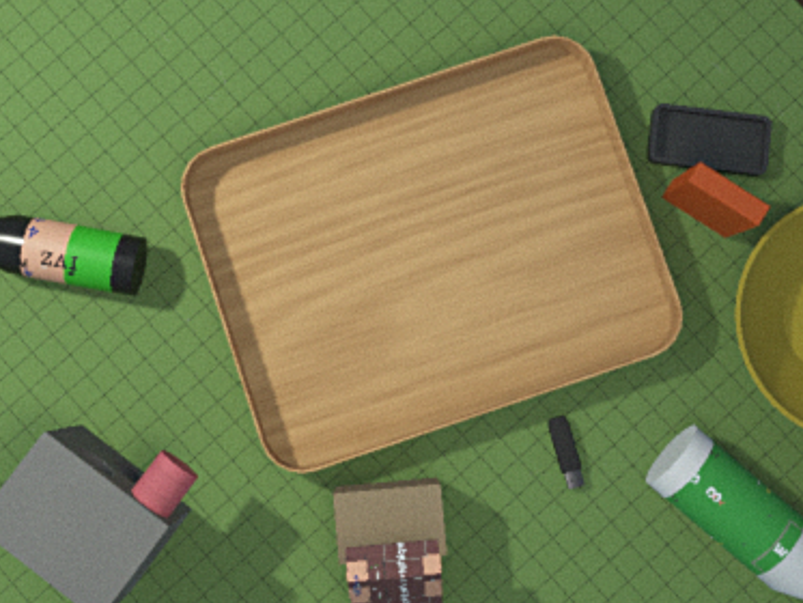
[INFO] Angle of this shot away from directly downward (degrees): 3°
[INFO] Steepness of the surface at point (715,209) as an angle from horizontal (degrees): 89°
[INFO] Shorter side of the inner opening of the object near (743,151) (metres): 0.04 meters
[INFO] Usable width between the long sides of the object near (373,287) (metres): 0.24 meters
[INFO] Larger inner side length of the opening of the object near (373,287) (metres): 0.31 meters
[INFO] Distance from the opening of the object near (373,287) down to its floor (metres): 0.03 meters
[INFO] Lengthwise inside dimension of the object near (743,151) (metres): 0.08 meters
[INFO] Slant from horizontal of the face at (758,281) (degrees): 44°
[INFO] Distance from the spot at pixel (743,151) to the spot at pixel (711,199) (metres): 0.09 meters
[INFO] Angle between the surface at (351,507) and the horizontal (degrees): 0°
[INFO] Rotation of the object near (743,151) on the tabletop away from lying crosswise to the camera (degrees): 7°
